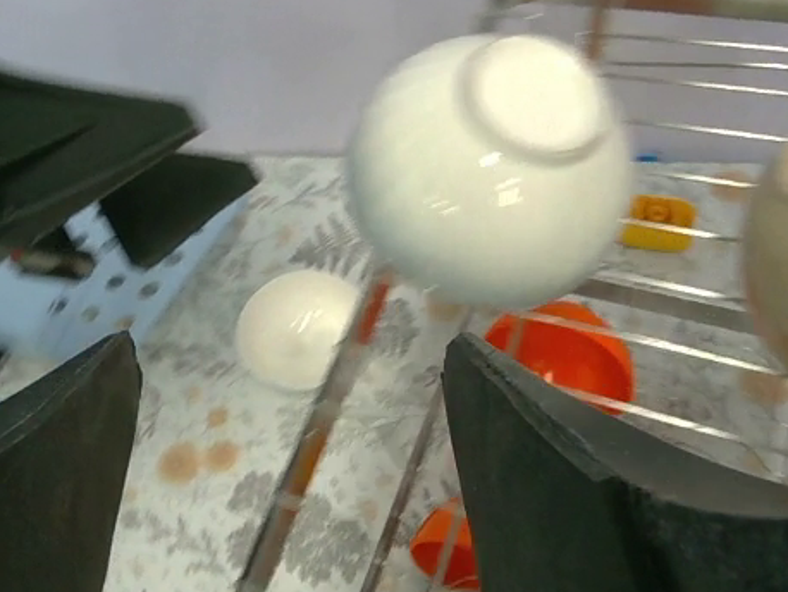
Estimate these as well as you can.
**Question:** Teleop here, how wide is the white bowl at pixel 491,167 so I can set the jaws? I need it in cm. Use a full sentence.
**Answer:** A gripper closing on the white bowl at pixel 491,167 needs an opening of about 10.8 centimetres.

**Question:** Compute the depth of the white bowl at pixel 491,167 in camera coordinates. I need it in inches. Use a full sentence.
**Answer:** The white bowl at pixel 491,167 has a depth from the camera of 10.3 inches.

